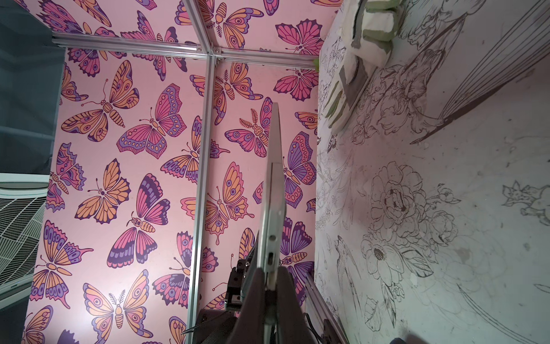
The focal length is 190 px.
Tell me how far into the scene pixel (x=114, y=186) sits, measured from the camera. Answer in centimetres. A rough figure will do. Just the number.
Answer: 69
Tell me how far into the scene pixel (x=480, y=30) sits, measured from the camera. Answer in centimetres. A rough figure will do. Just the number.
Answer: 17
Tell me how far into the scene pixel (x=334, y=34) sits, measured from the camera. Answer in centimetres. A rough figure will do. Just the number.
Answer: 53
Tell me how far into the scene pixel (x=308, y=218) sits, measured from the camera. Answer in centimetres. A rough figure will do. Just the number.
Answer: 71
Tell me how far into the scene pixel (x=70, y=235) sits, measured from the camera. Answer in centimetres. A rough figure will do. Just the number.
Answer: 67
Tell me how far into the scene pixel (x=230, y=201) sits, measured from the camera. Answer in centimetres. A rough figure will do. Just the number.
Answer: 70
